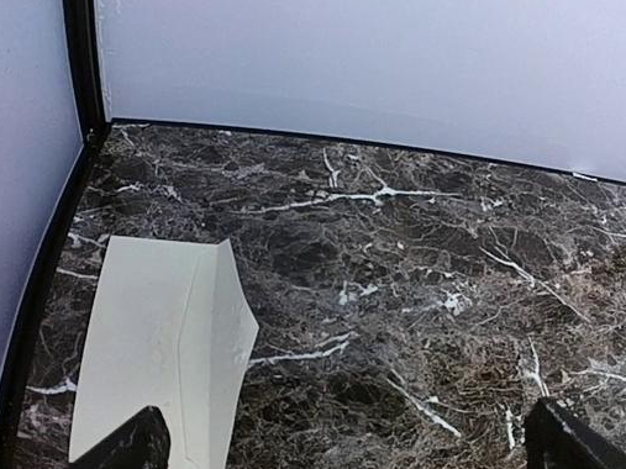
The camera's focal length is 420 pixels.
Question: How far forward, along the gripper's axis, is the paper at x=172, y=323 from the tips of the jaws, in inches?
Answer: Roughly 7.9 inches ahead of the tips.

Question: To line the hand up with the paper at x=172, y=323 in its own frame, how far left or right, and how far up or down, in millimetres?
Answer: Move the gripper 146 millimetres to the left and 139 millimetres down.

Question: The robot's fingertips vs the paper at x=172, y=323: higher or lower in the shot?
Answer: In the shot, the robot's fingertips appear lower than the paper at x=172, y=323.

